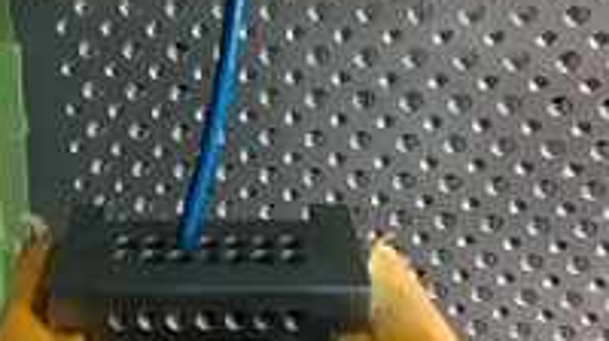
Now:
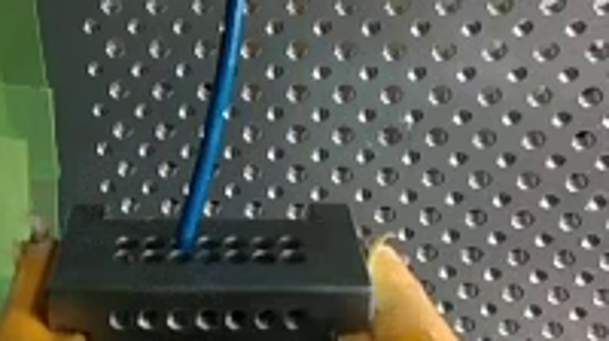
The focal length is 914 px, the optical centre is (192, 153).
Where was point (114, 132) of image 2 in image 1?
[83, 92]
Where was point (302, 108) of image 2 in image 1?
[274, 68]
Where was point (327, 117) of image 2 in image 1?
[299, 78]
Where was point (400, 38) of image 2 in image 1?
out of view
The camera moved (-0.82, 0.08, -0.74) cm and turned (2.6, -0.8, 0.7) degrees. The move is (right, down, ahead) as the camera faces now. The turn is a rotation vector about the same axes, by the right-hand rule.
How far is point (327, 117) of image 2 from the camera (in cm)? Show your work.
Match in image 1: (299, 78)
Lens distortion: small
With the camera's turn undone = (299, 78) rotated by (-2.6, 0.8, -0.7) degrees = (311, 118)
Disparity in x = 311 − 327 = -16 px
Pixels from centre = 311 − 192 = 119 px
Depth = (focal length × move right − pixels from centre × move ahead) / disparity = (914 × (-0.82) − 119 × (-0.74)) / (-16) = (-749.48 − (-88.06)) / (-16) = -661.42 / (-16) = 41.3 cm
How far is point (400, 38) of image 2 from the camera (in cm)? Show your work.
Match in image 1: out of view, so can't triangulate
Estimated depth ≈ 38.2 cm
